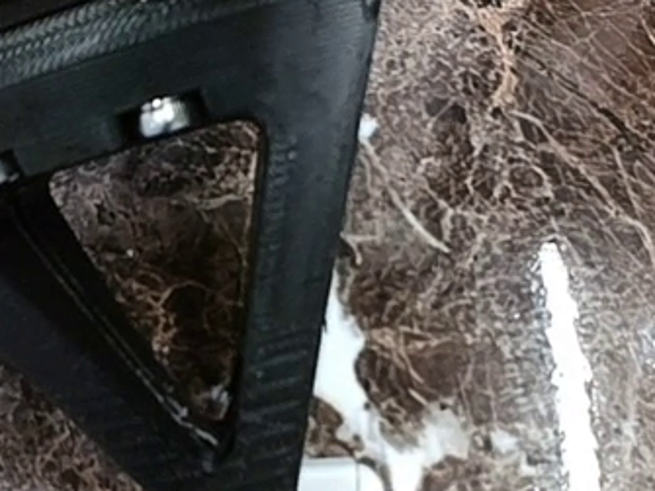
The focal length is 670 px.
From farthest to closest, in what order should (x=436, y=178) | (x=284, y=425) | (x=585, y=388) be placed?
(x=436, y=178) > (x=585, y=388) > (x=284, y=425)

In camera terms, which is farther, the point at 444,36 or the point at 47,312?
the point at 444,36

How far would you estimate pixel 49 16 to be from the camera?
0.059 meters

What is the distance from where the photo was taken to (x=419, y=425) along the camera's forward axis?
129mm

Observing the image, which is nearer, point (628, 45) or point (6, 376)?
point (6, 376)

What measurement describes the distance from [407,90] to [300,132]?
0.321 ft

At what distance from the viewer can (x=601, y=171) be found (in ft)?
0.490

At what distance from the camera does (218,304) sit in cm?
14.1

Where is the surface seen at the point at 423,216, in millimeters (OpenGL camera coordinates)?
(21, 6, -147)

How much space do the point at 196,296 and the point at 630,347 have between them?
9.4 centimetres

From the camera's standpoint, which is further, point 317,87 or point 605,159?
point 605,159

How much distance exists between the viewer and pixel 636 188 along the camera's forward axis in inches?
5.79

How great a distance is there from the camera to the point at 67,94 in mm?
62

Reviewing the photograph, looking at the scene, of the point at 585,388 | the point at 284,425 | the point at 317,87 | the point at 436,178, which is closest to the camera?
the point at 317,87

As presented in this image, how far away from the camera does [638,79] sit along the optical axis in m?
0.160

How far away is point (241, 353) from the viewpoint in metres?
0.082

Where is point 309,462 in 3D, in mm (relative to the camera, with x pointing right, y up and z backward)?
(-3, -41, -123)

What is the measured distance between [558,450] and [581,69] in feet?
0.313

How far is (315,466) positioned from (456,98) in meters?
0.092

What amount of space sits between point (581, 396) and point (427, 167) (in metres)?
0.061

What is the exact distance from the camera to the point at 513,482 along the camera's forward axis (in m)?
0.123

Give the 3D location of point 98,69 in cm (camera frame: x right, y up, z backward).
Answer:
(-2.2, 1.7, -6.1)

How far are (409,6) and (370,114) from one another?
38 mm
